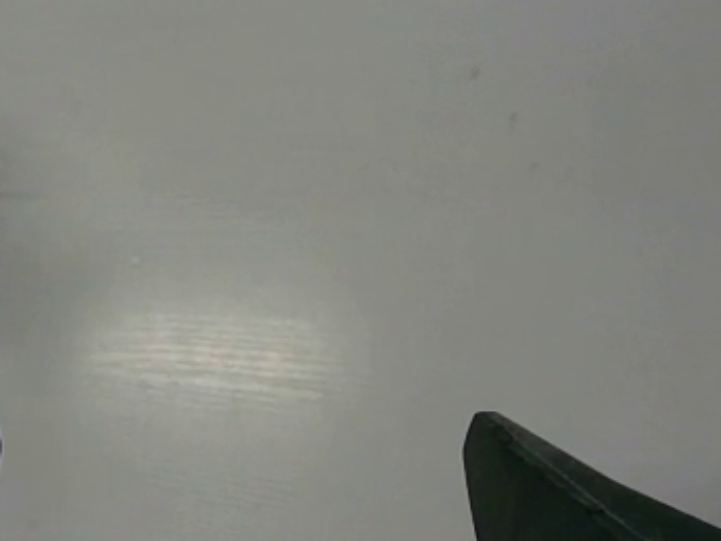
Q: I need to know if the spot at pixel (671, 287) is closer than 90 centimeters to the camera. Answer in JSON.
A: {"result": true}
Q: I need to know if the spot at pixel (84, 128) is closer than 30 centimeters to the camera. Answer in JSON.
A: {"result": false}
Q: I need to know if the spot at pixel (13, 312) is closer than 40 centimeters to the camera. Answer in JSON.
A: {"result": false}
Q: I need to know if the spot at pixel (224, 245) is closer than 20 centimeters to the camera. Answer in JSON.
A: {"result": false}
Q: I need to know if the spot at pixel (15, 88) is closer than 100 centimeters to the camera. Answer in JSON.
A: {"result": true}
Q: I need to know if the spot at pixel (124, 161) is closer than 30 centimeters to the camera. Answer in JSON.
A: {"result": false}
